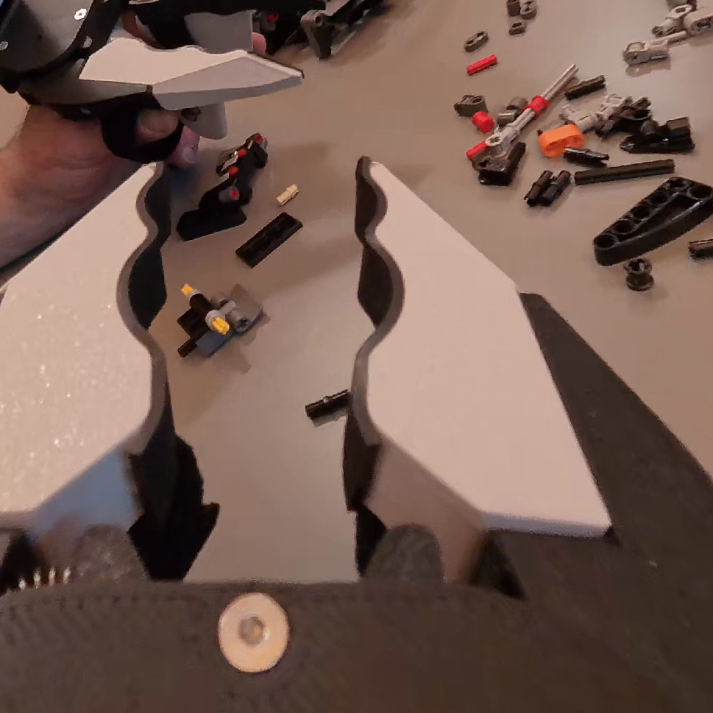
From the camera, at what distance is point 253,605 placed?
5.7 centimetres

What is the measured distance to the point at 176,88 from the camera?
0.23 metres

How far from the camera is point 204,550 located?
0.654 feet

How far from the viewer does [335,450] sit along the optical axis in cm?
20.4

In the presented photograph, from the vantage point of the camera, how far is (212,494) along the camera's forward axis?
8.26 inches

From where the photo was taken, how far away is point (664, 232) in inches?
7.91

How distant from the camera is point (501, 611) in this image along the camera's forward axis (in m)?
0.06

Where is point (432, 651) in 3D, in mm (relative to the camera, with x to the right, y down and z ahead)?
(5, 23, 57)

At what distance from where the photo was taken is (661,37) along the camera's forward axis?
263mm

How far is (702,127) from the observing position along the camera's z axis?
228 mm

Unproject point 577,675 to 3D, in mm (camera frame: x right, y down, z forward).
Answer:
(16, 23, 58)
